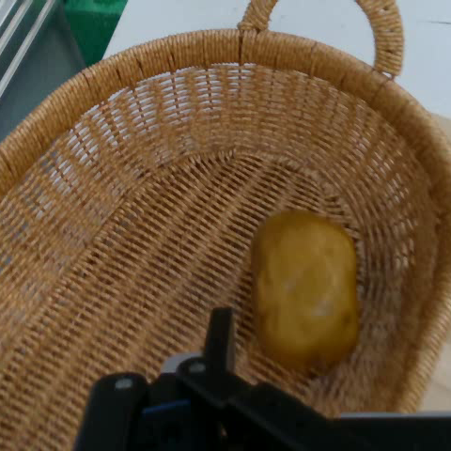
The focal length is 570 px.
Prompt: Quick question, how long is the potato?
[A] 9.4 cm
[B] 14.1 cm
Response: A

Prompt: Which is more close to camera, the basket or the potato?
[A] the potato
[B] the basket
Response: A

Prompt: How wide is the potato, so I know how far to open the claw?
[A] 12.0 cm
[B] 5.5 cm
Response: B

